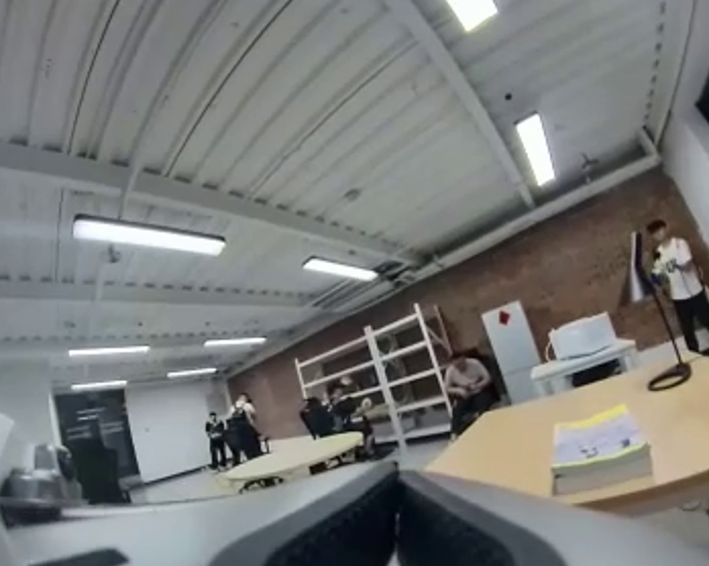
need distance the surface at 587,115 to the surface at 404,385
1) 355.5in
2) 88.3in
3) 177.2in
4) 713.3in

3) 177.2in

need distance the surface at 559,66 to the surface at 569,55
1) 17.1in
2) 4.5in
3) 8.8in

2) 4.5in

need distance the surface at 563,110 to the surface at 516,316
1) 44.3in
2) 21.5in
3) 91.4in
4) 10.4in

3) 91.4in

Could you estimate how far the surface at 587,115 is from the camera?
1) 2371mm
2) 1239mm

1) 2371mm

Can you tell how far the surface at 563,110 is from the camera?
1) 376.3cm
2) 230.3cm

2) 230.3cm

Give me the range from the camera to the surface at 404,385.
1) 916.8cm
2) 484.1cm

2) 484.1cm

